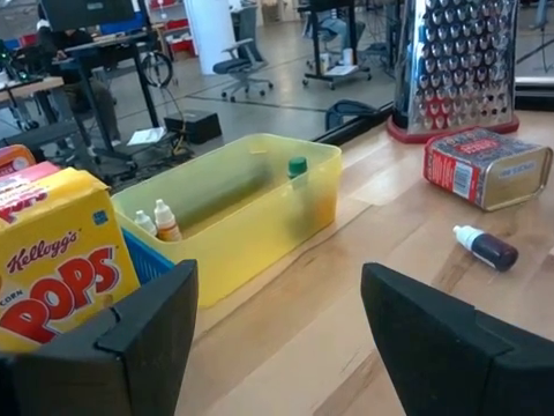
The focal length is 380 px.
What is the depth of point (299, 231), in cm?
32.8
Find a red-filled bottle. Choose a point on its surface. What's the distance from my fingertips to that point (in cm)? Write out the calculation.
Where the fingertips would meet: at (281, 276), depth ≈ 11.0 cm
Red-filled bottle: at (488, 247), depth ≈ 26.3 cm
Forward = object depth - fingertip depth = 26.3 - 11.0 = 15.3 cm
Right of the fingertips ≈ 16.2 cm
Down from the fingertips ≈ 0.7 cm
Distance = √(forward² + right² + down²) = √(15.3² + 16.2² + 0.7²) = 22.3 cm
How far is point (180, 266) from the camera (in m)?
0.103
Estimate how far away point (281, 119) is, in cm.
335.2
